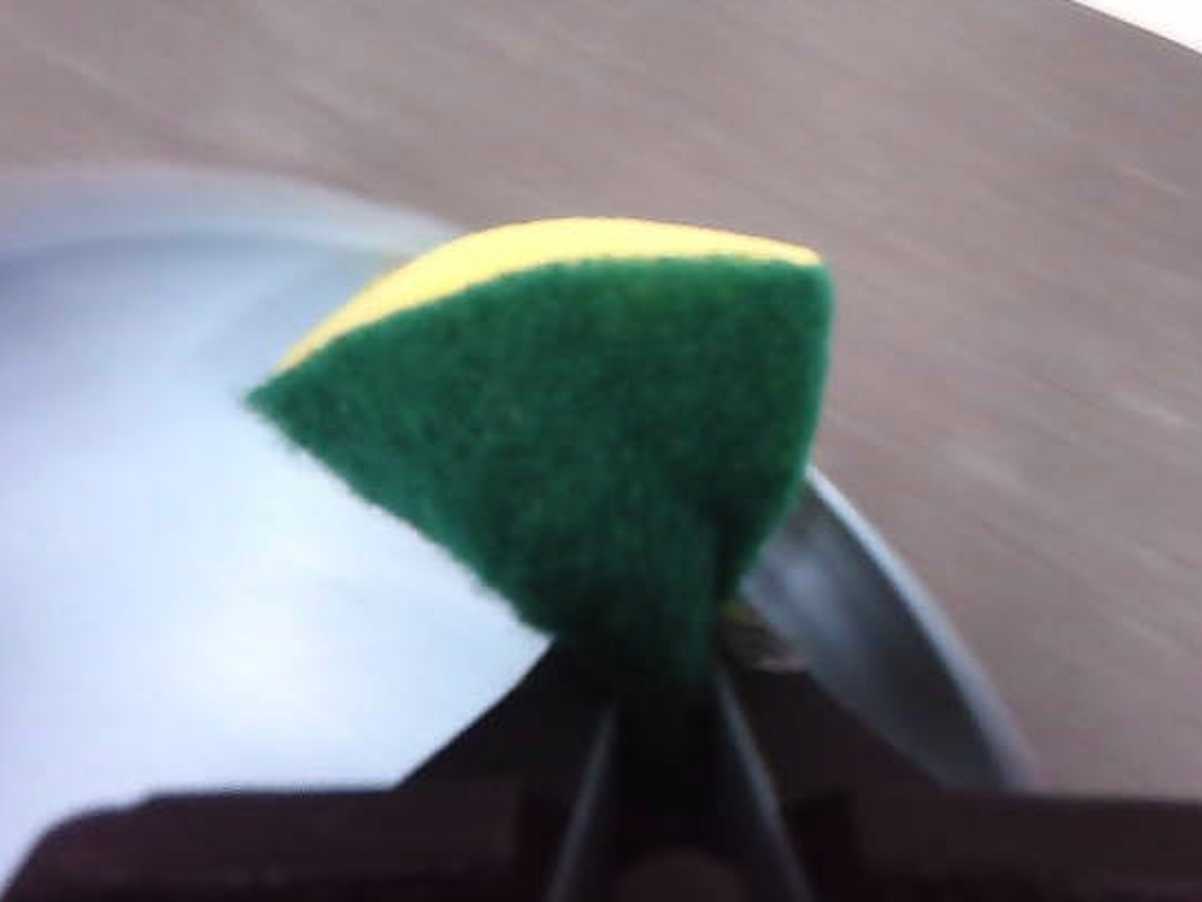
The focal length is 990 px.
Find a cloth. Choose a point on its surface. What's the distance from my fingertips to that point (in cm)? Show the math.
Where the fingertips would meet: pixel (662, 599), depth ≈ 13.4 cm
Cloth: pixel (592, 444), depth ≈ 9.2 cm
Forward = object depth - fingertip depth = 9.2 - 13.4 = -4.2 cm
Right of the fingertips ≈ -0.7 cm
Down from the fingertips ≈ -2.2 cm
Distance = sqrt(forward^2 + right^2 + down^2) = sqrt((-4.2)^2 + (-0.7)^2 + (-2.2)^2) = 4.8 cm
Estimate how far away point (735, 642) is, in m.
0.108
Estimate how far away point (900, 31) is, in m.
0.546
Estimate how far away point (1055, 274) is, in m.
0.460
